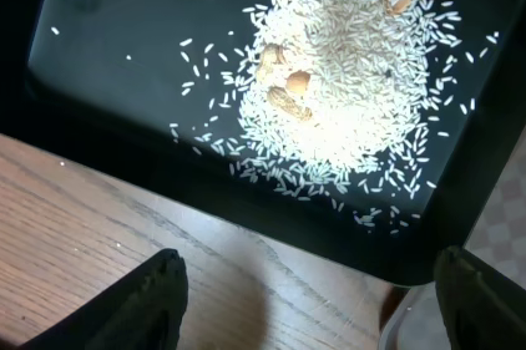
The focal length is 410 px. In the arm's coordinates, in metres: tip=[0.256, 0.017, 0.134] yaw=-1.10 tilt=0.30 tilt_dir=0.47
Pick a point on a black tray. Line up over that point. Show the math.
Black tray: pixel (52, 89)
Going straight down, the gripper lands at: (305, 148)
Gap right in the image ≈ -0.146 m
Gap up in the image ≈ 0.032 m
Image right, in the arm's axes = (cos(yaw), sin(yaw)) = (cos(-1.10), sin(-1.10)) = (0.454, -0.891)
Image up, in the arm's axes = (-sin(yaw), cos(yaw)) = (0.891, 0.454)
Move = gap right × image right + gap up × image up = -0.146 × (0.454, -0.891) + 0.032 × (0.891, 0.454) = (-0.038, 0.145) m
New position = tip + move = (0.256, 0.017) + (-0.038, 0.145) = (0.218, 0.162) m
Length of the move = √((-0.038)² + 0.145²) = 0.150 m
Lined up before the move (within 0.02 m)? 0.150 ≥ 0.02, so no
